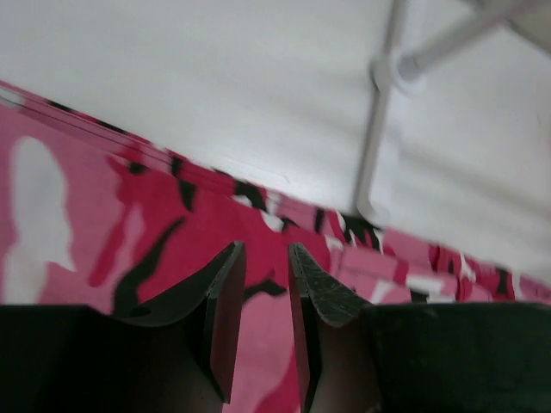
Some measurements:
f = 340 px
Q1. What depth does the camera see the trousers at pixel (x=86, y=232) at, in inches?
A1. 10.6 in, roughly.

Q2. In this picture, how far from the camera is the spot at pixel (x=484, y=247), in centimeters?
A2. Estimated at 43.2 cm.

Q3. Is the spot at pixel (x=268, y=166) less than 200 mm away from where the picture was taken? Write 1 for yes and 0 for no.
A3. 0

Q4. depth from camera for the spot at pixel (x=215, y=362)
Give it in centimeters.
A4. It's 8.5 cm away.

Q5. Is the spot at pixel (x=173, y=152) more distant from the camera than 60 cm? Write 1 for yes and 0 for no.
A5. 0

